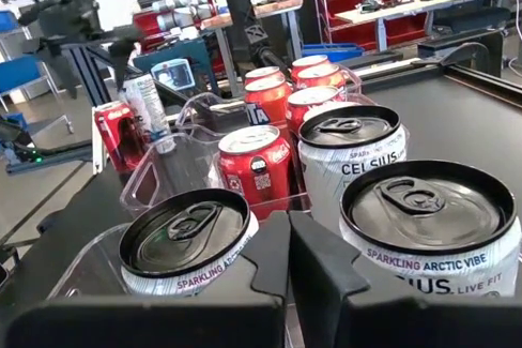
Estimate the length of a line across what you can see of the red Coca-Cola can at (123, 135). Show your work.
True size ≈ 6.2 cm
Edges: (104, 143), (138, 130)
Apparent size = √((138 − 104)² + (143 − 130)²) = 36 px
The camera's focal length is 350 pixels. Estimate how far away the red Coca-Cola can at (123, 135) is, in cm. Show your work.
Distance = focal length × true size / apparent size = 350 × 6.2 / 36 = 60.3 cm
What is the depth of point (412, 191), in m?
0.12
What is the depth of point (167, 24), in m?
3.23
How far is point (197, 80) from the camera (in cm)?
334.0
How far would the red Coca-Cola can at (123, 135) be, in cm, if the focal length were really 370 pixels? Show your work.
Distance = focal length × true size / apparent size = 370 × 6.2 / 36 = 63.7 cm
